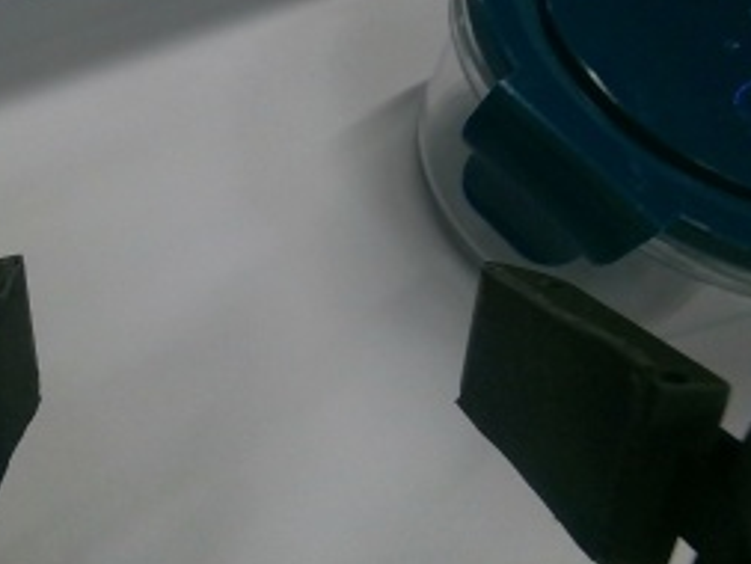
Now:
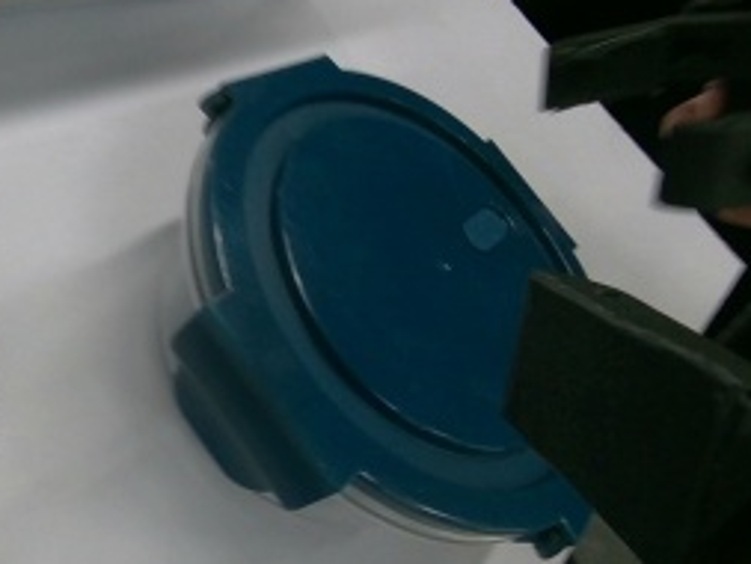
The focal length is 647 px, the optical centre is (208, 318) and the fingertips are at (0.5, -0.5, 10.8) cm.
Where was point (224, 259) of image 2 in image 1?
[505, 44]
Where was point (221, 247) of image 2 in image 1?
[499, 35]
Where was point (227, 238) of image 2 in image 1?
[503, 27]
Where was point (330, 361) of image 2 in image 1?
[623, 136]
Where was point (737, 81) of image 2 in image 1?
out of view
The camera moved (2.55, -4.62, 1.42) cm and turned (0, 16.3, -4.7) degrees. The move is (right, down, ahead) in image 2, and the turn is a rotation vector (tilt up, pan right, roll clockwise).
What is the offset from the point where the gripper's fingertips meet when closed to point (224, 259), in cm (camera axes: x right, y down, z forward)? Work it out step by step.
In image 1: (505, 44)
Lens distortion: small
With the camera's turn undone = (505, 44) rotated by (0, -16.3, 4.7) degrees = (322, 83)
Disparity in y = 83 - 259 = -176 px
Pixels from centre = 83 - 318 = -235 px
Depth = (focal length * move down - pixels from centre * move ahead) / disparity = (647 * (-4.62) - (-235) * 1.42) / (-176) = (-2989.14 - (-333.7)) / (-176) = -2655.44 / (-176) = 15.1 cm
Right of the camera = (x - centre x) * depth / focal length = (224 - 208) * 15.1 / 647 = 0.4 cm
Down from the camera = (y - centre y) * depth / focal length = (259 - 318) * 15.1 / 647 = -1.4 cm
Offset = (right, down, depth) - fingertips = (0.4, -1.4, 15.1) - (0.5, -0.5, 10.8) = (-0.1, -0.9, 4.3) cm
Between the fingers? no
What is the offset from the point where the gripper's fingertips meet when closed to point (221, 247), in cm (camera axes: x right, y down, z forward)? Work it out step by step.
In image 1: (499, 35)
Lens distortion: small
With the camera's turn undone = (499, 35) rotated by (0, -16.3, 4.7) degrees = (318, 74)
Disparity in y = 74 - 247 = -173 px
Pixels from centre = 74 - 318 = -244 px
Depth = (focal length * move down - pixels from centre * move ahead) / disparity = (647 * (-4.62) - (-244) * 1.42) / (-173) = (-2989.14 - (-346.48)) / (-173) = -2642.66 / (-173) = 15.3 cm
Right of the camera = (x - centre x) * depth / focal length = (221 - 208) * 15.3 / 647 = 0.3 cm
Down from the camera = (y - centre y) * depth / focal length = (247 - 318) * 15.3 / 647 = -1.7 cm
Offset = (right, down, depth) - fingertips = (0.3, -1.7, 15.3) - (0.5, -0.5, 10.8) = (-0.2, -1.2, 4.5) cm
Between the fingers? no
